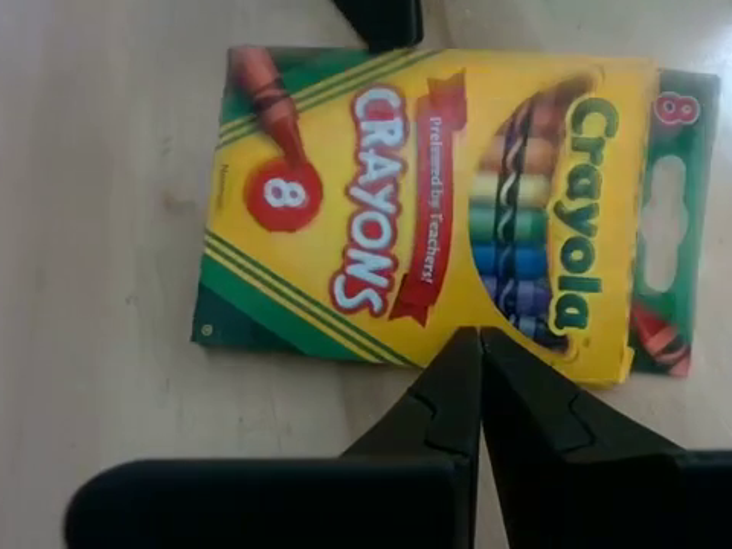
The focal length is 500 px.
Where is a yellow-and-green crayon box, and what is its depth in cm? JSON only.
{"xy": [427, 174], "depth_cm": 10.8}
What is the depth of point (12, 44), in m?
0.140
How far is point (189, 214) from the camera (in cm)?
11.8
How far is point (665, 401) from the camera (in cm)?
10.2
